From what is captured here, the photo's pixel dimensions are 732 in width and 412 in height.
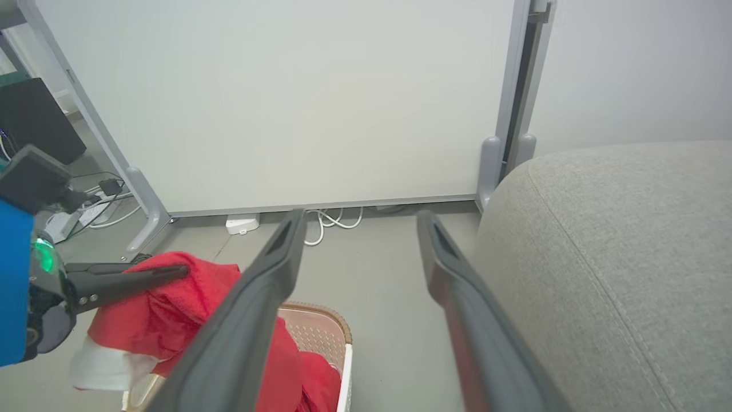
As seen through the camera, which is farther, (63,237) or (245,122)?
(63,237)

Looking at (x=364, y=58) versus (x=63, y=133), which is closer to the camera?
(x=364, y=58)

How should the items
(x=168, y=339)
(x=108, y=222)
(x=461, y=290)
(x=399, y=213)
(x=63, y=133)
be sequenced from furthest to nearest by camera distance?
(x=63, y=133)
(x=108, y=222)
(x=399, y=213)
(x=168, y=339)
(x=461, y=290)

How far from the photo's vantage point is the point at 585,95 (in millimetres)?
588

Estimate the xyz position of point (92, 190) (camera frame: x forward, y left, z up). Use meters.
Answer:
(1.139, 1.153, 0.050)

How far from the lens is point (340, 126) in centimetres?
66.0

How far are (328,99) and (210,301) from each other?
50.4cm

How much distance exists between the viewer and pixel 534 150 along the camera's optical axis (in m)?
0.67

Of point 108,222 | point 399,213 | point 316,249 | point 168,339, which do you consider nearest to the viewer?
point 168,339

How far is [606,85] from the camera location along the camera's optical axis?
57.0 cm

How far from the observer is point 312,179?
29.83 inches

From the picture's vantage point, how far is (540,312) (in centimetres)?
26.1

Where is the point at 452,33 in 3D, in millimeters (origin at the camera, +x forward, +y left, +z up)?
(535, -171, 327)

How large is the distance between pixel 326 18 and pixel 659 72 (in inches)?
27.23

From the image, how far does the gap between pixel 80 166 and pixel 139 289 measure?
1851mm

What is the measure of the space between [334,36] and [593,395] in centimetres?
63.0

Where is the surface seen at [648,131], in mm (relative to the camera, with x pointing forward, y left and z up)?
(622, -666, 166)

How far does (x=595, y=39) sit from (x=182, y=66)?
2.795ft

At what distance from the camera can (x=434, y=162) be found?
707mm

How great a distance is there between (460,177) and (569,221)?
465mm

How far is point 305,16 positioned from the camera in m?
0.53

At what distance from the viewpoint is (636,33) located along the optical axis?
1.661ft
